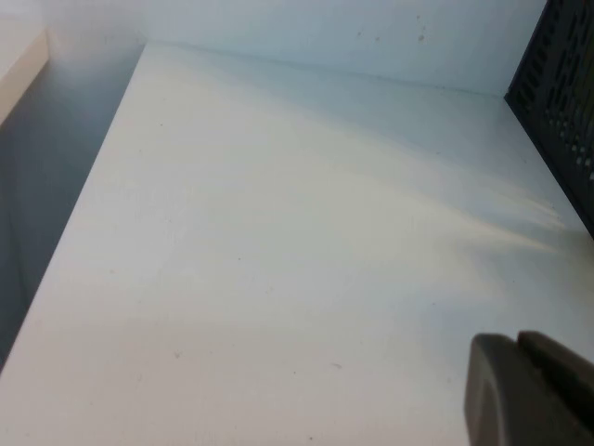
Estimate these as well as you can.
Query: Taking 90 cm as the threshold, is the spot at [474, 205] beyond it from the camera?
[a] No [b] Yes
Result: a
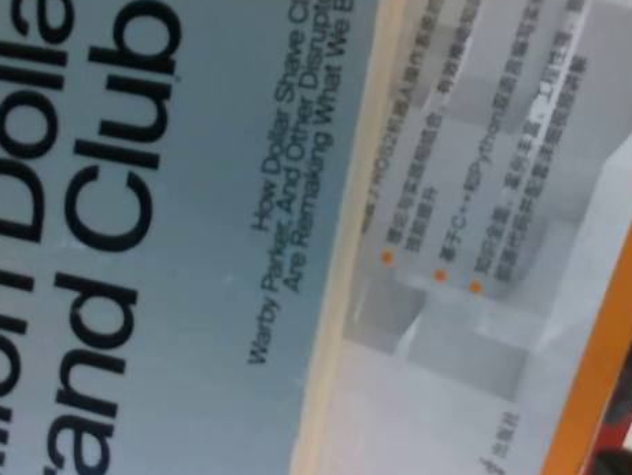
Query: Taking 8.1 cm as the threshold, is the spot at [453, 420] beyond it from the camera?
[a] Yes [b] No
Result: a
